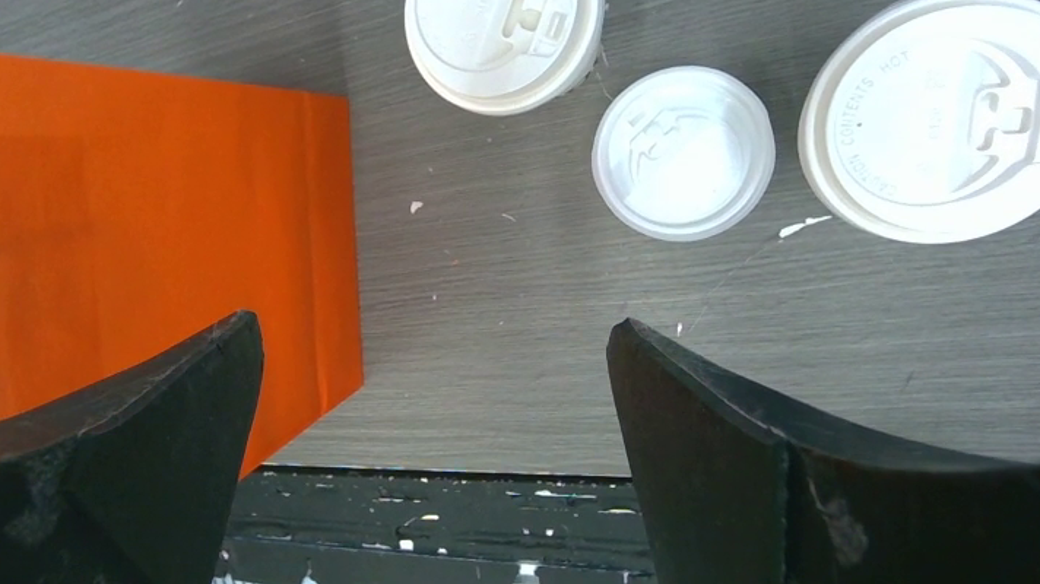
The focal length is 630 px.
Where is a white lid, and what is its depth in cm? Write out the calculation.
Pixel: (684, 149)
Opposite edges: (593, 154), (774, 154)
Span in the image = 774 - 593 = 181 px
Physical span ≈ 9.2 cm
Distance from the camera = focal length × physical span / span in the image = 630 × 9.2 / 181 = 32.0 cm
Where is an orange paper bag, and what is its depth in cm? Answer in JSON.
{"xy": [155, 186], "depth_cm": 27.8}
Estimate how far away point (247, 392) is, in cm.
13.9
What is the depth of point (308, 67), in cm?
44.2
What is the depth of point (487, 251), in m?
0.417
